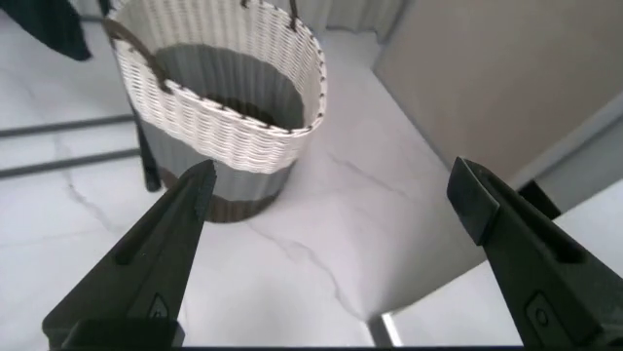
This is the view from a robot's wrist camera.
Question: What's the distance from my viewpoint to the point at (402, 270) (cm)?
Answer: approx. 90.3 cm

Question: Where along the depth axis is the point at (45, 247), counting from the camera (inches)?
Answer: approx. 28.6 in

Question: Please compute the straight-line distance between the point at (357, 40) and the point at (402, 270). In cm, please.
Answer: approx. 122.1 cm

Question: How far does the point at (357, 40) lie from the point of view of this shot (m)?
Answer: approx. 1.637 m

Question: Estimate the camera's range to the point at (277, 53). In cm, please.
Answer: approx. 77.7 cm

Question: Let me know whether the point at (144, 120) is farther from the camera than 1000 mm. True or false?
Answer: false

